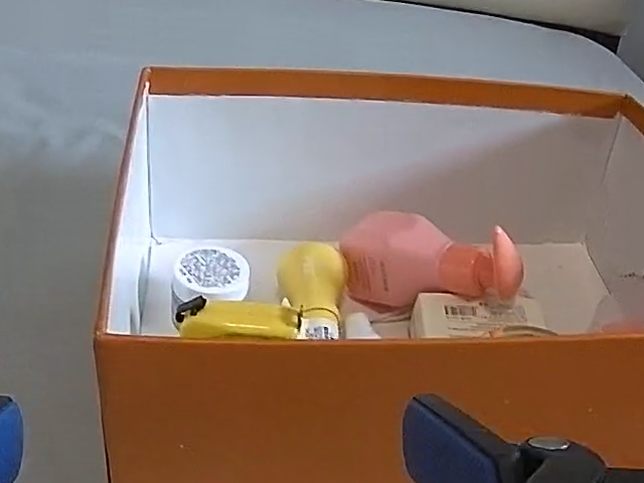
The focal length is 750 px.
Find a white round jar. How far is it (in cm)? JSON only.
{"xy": [209, 274], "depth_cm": 38.5}
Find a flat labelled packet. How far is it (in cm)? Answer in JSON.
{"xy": [471, 317], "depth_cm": 36.3}
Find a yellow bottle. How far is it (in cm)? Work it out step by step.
Position in the image: (310, 284)
Edges: (278, 288), (343, 292)
Size in pixels = √((343 − 278)² + (292 − 288)²) = 65 px
Physical size ≈ 3.4 cm
Distance from the camera = focal length × physical size ÷ size in pixels = 750 × 3.4 ÷ 65 = 39.2 cm
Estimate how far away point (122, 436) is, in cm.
25.4
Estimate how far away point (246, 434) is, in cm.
25.2
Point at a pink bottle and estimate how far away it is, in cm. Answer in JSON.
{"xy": [395, 262], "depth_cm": 38.4}
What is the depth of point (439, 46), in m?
0.755
